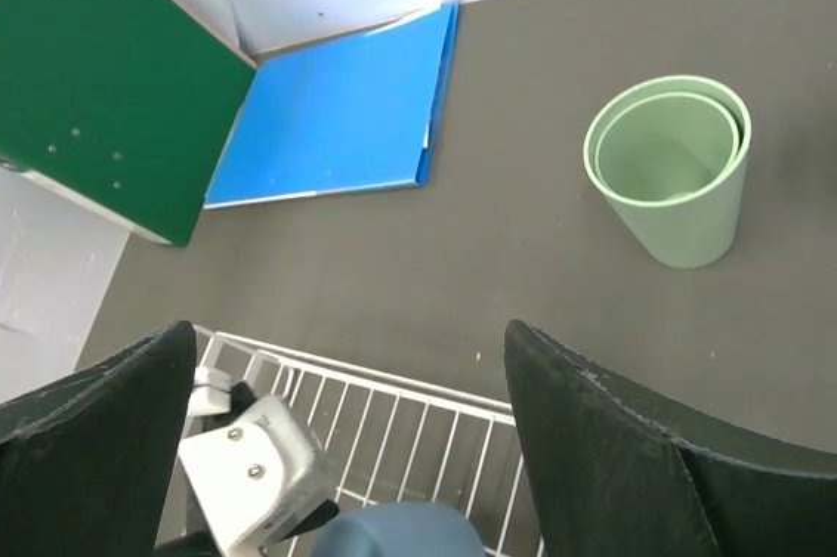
Prompt: What's the distance to the blue folder at column 339, row 117 from the camera position? Reply in plain English.
Response: Close to 68.3 cm.

Prompt: What's the distance to the sage green cup from the camera position? Reply in plain English.
Response: Close to 38.8 cm.

Prompt: How far apart, point to point, are the sage green cup at column 667, row 145 and the blue folder at column 339, row 117? Reply in plain English.
Response: It comes to 38.6 cm.

